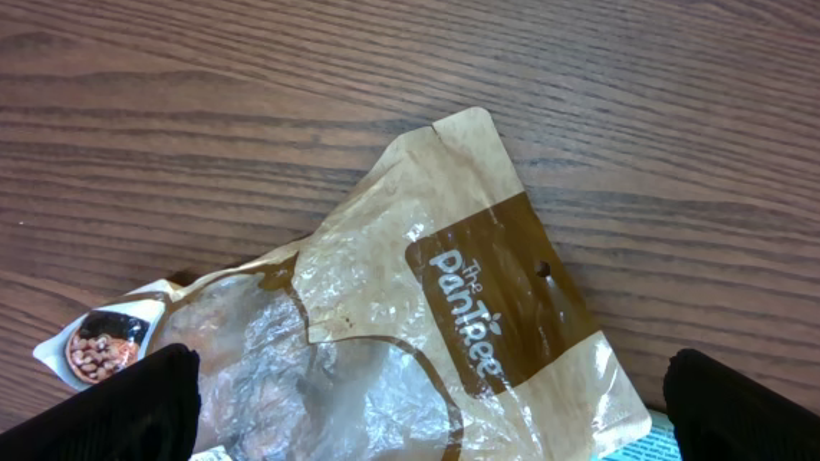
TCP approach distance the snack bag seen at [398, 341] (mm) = 81
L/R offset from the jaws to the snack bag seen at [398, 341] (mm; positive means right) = -19
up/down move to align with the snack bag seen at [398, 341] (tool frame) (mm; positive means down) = 63
